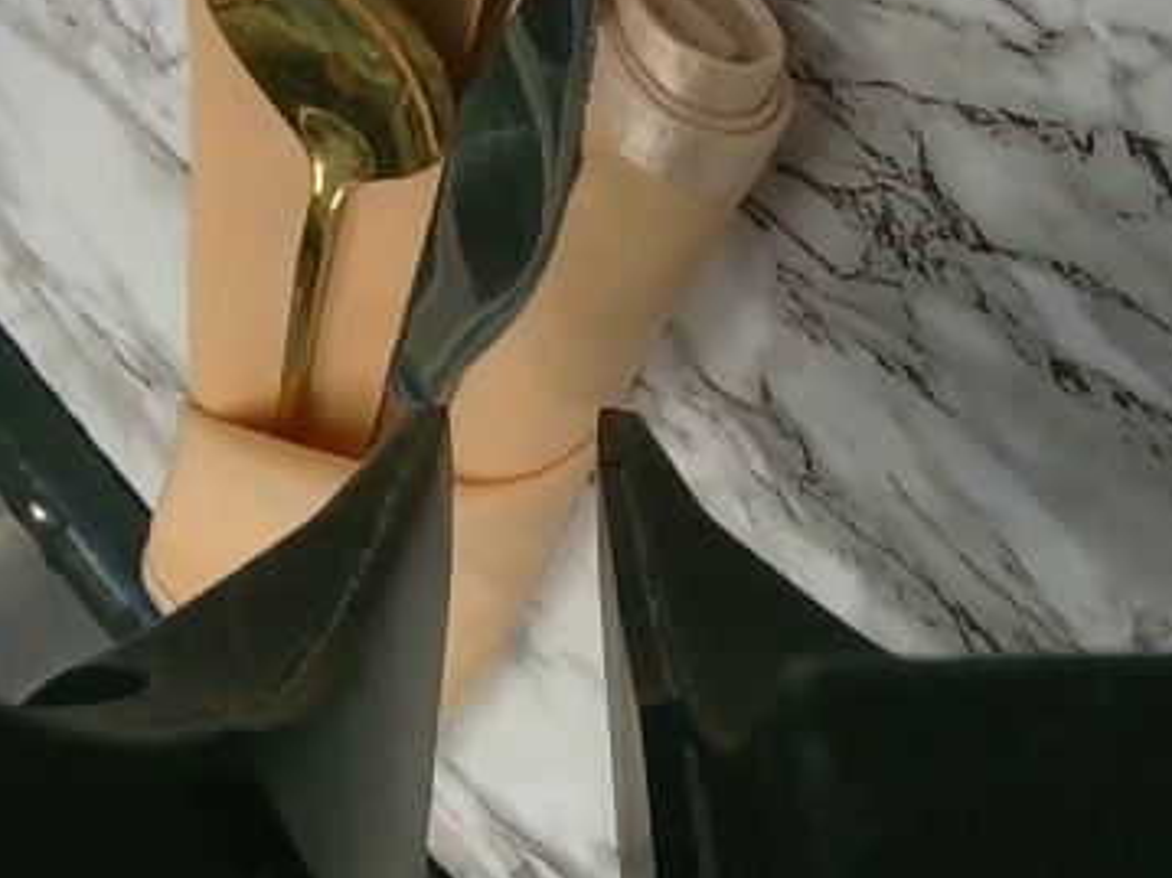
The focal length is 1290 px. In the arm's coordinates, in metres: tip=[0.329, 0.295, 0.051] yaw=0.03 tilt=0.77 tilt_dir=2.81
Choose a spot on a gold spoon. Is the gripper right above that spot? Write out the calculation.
Gold spoon: pixel (318, 34)
Going straight down, the gripper lands at: (640, 350)
Error right in the picture ≈ -0.045 m
Error up in the picture ≈ 0.033 m
Picture right, in the arm's axes = (cos(yaw), sin(yaw)) = (cos(0.03), sin(0.03)) = (1.000, 0.030)
Picture up, in the arm's axes = (-sin(yaw), cos(yaw)) = (-0.030, 1.000)
Move = error right × picture right + error up × picture up = -0.045 × (1.000, 0.030) + 0.033 × (-0.030, 1.000) = (-0.046, 0.032) m
Goal = tip + move = (0.329, 0.295) + (-0.046, 0.032) = (0.283, 0.327) m
Length of the move = √((-0.046)² + 0.032²) = 0.056 m
Lined up (within 0.02 m)? 0.056 ≥ 0.02, so no
